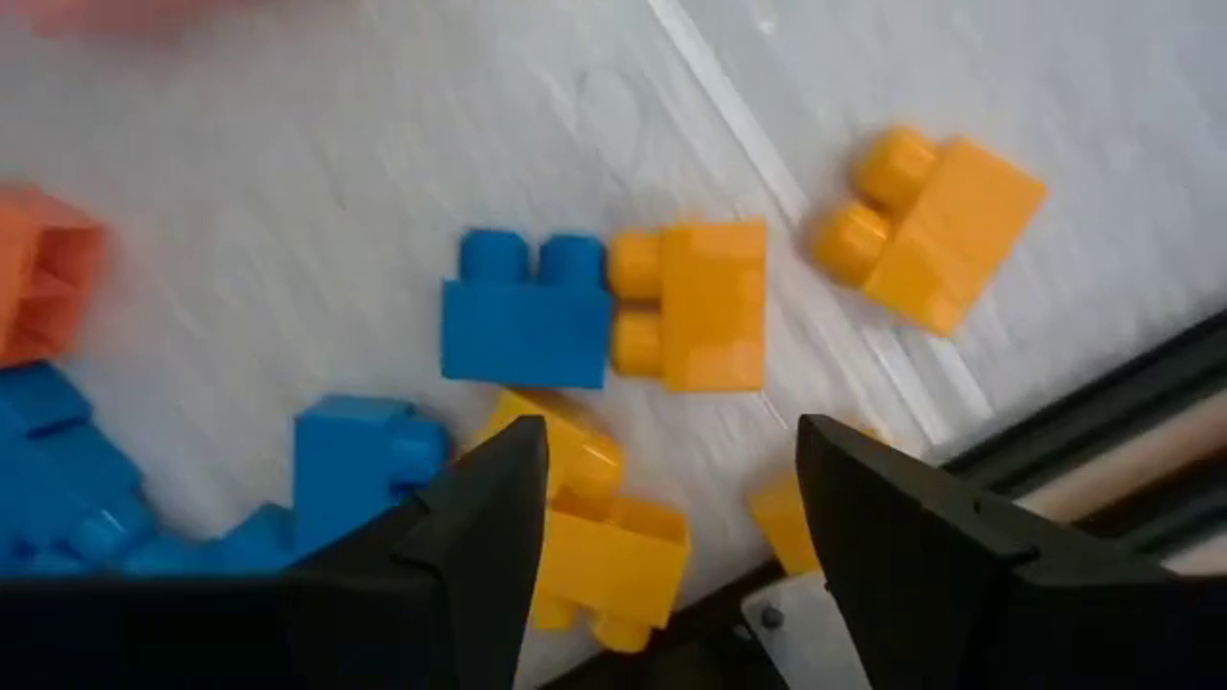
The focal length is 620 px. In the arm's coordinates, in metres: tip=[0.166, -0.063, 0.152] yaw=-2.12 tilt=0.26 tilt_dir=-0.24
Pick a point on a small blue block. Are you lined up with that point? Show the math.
Small blue block: at (45, 403)
Spot straight below the gripper: (667, 352)
Offset right in the picture ≈ -0.267 m
Offset up in the picture ≈ -0.027 m
Picture right, in the arm's axes = (cos(yaw), sin(yaw)) = (cos(-2.12), sin(-2.12)) = (-0.522, -0.853)
Picture up, in the arm's axes = (-sin(yaw), cos(yaw)) = (0.853, -0.522)
Move = offset right × picture right + offset up × picture up = -0.267 × (-0.522, -0.853) + (-0.027) × (0.853, -0.522) = (0.116, 0.242) m
Target = tip + move = (0.166, -0.063) + (0.116, 0.242) = (0.282, 0.179) m
Length of the move = √(0.116² + 0.242²) = 0.268 m
Lined up (within 0.02 m)? 0.268 ≥ 0.02, so no
